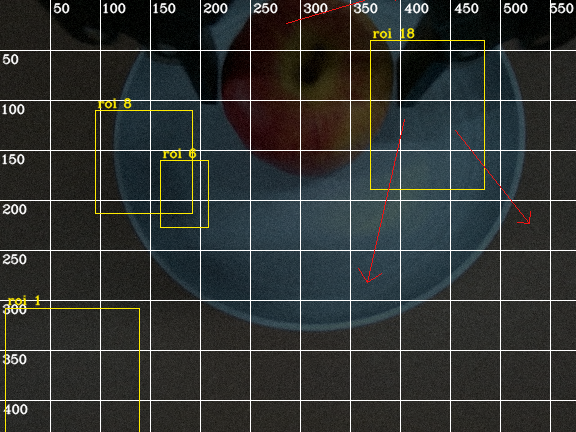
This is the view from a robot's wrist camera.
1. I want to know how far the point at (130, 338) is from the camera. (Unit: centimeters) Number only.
18.2
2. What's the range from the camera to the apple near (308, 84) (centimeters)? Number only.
13.1
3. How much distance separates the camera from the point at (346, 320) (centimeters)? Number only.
15.3
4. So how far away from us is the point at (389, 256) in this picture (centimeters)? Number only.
17.0
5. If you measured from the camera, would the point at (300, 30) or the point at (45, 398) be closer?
point at (300, 30)
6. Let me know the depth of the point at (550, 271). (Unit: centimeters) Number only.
17.1
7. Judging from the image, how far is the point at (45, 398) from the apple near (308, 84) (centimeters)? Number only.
20.2
